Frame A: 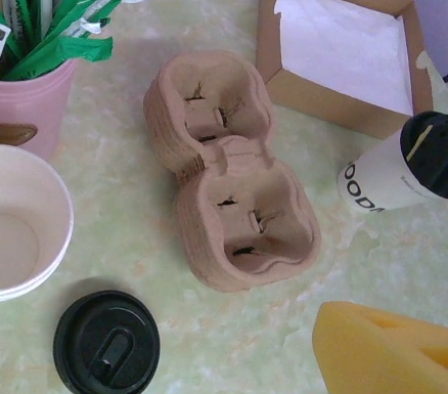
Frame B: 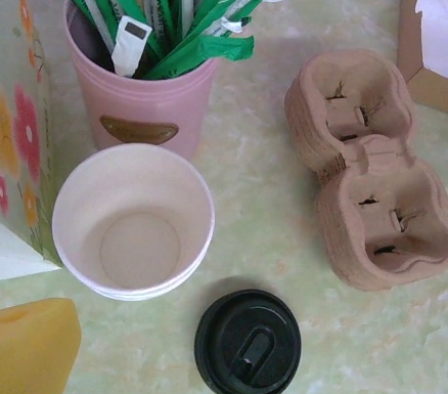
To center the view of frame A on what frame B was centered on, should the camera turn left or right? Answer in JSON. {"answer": "left"}
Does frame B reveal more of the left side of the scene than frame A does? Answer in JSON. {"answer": "yes"}
